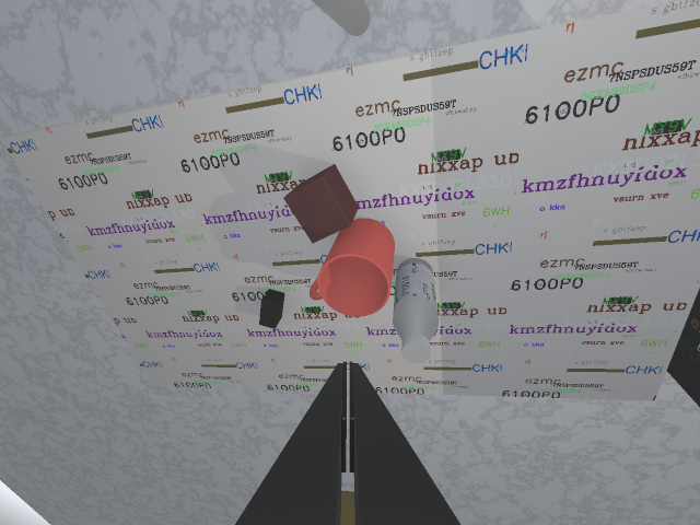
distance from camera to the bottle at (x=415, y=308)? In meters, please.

I'd estimate 0.361 m.

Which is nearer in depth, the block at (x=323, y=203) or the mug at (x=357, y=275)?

The block sits closer.

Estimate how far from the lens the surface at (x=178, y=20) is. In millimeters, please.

It's 1105 mm away.

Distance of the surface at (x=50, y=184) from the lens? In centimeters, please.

I'd say 50.8 cm.

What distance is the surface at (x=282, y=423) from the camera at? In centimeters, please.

Approximately 212.2 cm.

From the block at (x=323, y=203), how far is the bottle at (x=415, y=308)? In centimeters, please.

About 16.1 cm, straight-line.

